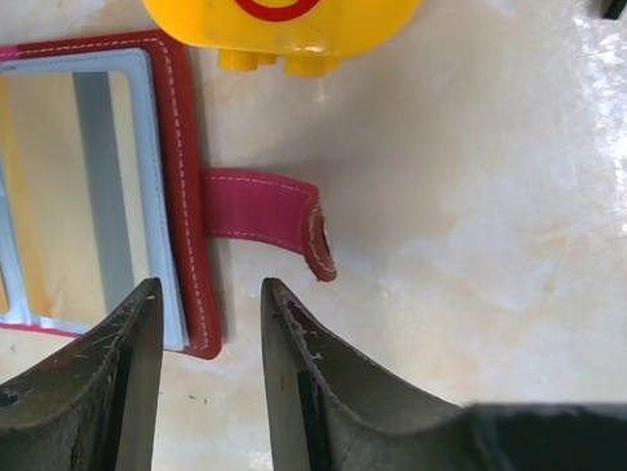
**Question:** What's the camera depth reading for the surface at x=101, y=335 in mm? Format: JSON
**Answer:** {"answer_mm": 97}

**Question:** How much distance separates the camera from the surface at x=305, y=388 in mm? Format: JSON
**Answer:** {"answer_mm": 81}

**Question:** Determine the distance from the surface at x=101, y=335 to the surface at x=505, y=317. Give it in mm. Format: JSON
**Answer:** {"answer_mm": 112}

